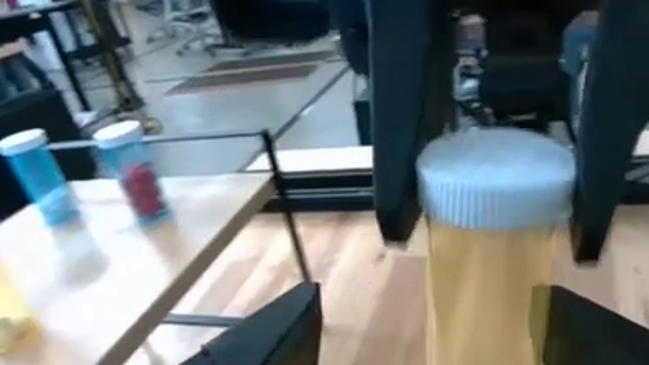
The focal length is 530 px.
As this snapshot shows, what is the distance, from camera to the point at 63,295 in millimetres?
299

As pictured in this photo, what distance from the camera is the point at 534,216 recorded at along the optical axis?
97 mm

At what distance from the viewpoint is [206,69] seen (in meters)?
5.026

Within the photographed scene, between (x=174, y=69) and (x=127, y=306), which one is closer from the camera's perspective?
(x=127, y=306)

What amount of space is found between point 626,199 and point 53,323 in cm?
48.6

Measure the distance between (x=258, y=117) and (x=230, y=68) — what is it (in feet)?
4.996

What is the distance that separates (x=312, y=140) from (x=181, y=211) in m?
2.727

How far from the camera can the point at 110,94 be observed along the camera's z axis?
4267mm

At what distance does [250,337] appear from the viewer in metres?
0.079

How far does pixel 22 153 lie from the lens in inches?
14.62

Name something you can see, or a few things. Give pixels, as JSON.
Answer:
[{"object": "yellow medicine bottle", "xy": [483, 328]}]

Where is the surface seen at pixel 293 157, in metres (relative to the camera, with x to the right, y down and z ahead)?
(-0.043, -0.037, 0.802)

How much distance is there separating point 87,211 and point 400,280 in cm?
25.6

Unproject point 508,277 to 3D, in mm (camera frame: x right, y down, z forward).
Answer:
(36, 18, 100)

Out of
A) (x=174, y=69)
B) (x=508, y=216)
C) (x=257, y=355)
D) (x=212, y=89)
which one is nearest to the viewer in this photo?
(x=257, y=355)

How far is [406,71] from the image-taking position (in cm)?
10.9

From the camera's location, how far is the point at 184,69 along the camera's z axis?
5.067m
